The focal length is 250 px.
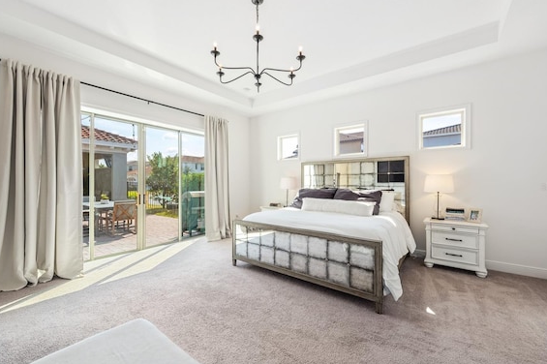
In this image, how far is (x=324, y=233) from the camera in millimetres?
2742

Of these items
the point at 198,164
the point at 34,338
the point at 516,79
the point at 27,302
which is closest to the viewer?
the point at 34,338

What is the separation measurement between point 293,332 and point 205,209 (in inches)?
137

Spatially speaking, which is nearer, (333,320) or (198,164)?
(333,320)

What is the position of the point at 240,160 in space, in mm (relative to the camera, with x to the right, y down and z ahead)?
(-808, -521, 6033)

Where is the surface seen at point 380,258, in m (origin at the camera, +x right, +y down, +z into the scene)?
(1.01, 0.73, 2.36)

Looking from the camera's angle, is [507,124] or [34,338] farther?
[507,124]

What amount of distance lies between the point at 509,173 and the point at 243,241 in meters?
3.74

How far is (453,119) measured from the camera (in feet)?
13.0

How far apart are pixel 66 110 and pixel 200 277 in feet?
9.10

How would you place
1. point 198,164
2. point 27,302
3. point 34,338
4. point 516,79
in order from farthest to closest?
point 198,164 > point 516,79 > point 27,302 > point 34,338

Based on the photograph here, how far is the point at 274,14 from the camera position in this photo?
2.80 metres

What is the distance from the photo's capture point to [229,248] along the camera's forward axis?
4512mm

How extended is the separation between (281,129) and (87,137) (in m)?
3.65

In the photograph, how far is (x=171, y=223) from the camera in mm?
4873

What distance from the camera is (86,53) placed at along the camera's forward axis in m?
3.17

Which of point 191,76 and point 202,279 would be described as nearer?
point 202,279

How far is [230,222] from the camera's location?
558cm

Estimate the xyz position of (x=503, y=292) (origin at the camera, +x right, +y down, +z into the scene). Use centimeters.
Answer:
(253, 122, 279)

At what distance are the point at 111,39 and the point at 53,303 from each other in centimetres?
316

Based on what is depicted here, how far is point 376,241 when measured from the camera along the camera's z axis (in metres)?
2.39

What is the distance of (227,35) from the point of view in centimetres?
316

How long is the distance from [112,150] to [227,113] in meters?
2.48
